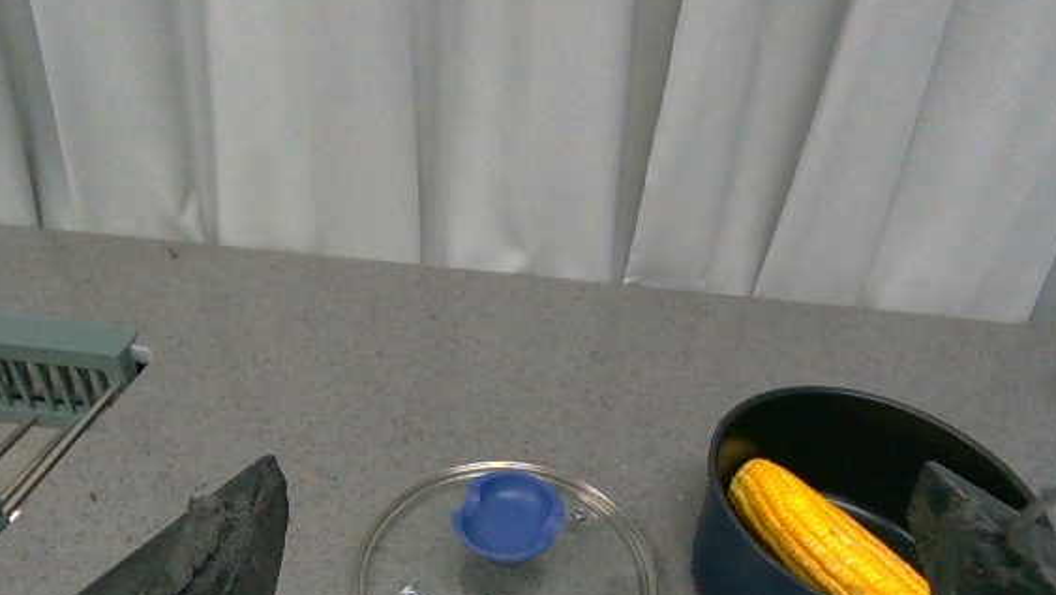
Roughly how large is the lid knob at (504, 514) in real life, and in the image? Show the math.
Actual size ≈ 5.5 cm
Endpoints: (466, 495), (555, 539)
Size in the image = √((555 - 466)² + (539 - 495)²) = 99 px
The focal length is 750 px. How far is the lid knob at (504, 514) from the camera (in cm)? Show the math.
Distance from the camera = focal length × actual size / size in the image = 750 × 5.5 / 99 = 41.7 cm
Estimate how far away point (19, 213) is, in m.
0.747
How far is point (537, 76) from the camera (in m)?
0.619
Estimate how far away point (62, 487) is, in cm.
46.7
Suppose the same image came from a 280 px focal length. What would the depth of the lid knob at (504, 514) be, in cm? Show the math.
Distance from the camera = focal length × actual size / size in the image = 280 × 5.5 / 99 = 15.6 cm
